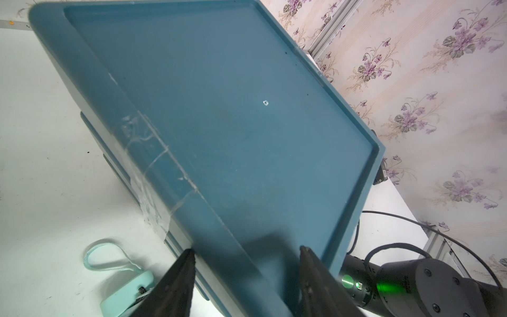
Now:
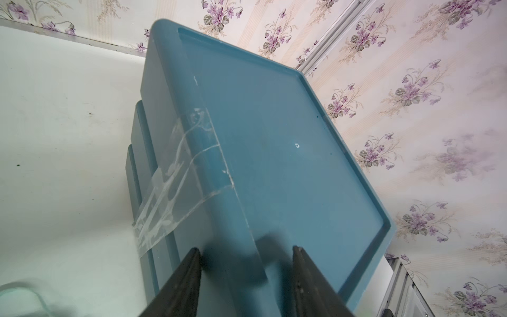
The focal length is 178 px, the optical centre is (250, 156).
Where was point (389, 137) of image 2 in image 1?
[431, 97]
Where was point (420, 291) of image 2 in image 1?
[459, 257]
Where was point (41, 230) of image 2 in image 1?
[114, 201]
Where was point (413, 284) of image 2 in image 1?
[450, 251]
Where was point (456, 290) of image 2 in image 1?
[503, 257]
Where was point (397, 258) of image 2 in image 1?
[434, 226]
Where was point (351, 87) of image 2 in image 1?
[386, 43]
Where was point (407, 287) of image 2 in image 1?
[443, 253]
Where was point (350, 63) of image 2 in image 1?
[385, 13]
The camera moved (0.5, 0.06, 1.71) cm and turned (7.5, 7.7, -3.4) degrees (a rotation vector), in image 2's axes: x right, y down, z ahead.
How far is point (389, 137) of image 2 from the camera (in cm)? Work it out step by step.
In image 1: (431, 97)
Lens distortion: small
Without the rotation = (431, 97) rotated by (-7.5, -7.7, 3.4) degrees = (386, 136)
Parallax in x = 386 - 389 = -3 px, too small to triangulate
Depth ~ 60.7 cm
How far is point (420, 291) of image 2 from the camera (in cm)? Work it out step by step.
In image 1: (459, 257)
Lens distortion: small, but non-square pixels can throw off triangulation
Depth ~ 58.0 cm
